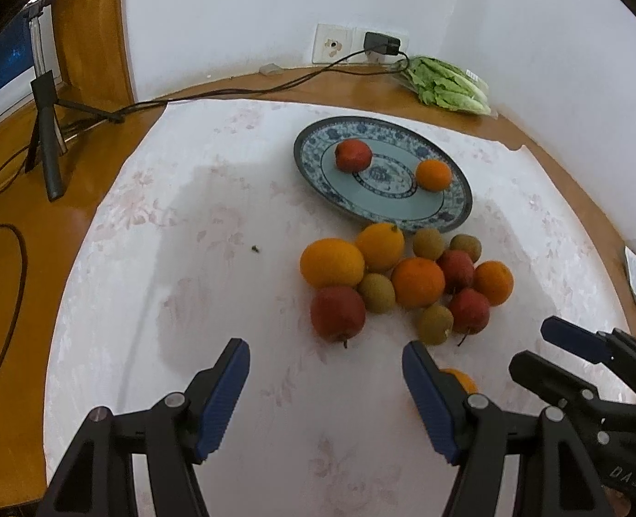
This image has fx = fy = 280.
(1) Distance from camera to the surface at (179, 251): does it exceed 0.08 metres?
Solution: yes
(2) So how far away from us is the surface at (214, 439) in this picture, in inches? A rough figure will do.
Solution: around 3 inches
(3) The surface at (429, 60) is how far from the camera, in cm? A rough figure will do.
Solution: around 42 centimetres
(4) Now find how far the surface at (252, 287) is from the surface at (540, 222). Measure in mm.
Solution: around 344 millimetres
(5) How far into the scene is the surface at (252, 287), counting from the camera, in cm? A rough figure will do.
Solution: around 17 centimetres
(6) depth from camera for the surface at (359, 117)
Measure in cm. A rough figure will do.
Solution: around 29 centimetres
